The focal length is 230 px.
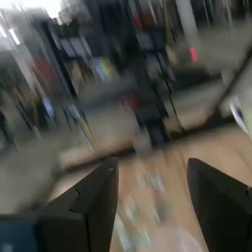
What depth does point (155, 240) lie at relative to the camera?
15.60 inches

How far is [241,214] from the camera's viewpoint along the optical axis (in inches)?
2.40

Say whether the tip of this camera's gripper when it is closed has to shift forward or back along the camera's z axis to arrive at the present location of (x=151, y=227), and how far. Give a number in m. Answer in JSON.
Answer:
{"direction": "forward", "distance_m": 0.314}

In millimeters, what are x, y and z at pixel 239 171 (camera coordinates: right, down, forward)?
(239, 95, 465)

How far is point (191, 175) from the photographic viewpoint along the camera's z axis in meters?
0.10

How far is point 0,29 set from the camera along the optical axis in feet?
10.41

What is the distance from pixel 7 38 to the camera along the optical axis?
3223 mm

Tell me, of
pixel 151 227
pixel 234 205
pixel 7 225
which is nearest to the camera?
pixel 7 225

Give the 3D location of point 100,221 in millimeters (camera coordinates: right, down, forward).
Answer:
(-8, 30, 70)

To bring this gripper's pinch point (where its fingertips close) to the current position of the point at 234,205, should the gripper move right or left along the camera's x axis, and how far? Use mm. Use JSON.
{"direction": "right", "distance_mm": 18}

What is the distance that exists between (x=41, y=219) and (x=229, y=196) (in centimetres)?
5.5

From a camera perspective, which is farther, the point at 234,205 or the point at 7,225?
the point at 234,205

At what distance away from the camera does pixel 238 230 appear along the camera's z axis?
0.06 metres

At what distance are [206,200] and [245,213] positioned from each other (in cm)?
2.4

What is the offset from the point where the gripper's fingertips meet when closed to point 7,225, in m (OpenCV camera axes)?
(-0.032, -0.005, -0.074)

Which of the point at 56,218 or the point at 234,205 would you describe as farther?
the point at 234,205

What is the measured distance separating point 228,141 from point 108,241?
552mm

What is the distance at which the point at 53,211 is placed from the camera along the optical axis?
0.06 meters

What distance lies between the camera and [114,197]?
9.1cm

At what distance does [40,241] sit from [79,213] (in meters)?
0.02

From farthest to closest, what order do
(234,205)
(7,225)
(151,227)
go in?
(151,227)
(234,205)
(7,225)

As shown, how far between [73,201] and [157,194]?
454mm

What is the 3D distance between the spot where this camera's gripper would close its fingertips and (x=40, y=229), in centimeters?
7.8

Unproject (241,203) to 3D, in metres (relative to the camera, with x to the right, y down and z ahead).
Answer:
(0.033, 0.022, 0.063)

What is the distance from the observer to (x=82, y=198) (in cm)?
6.7
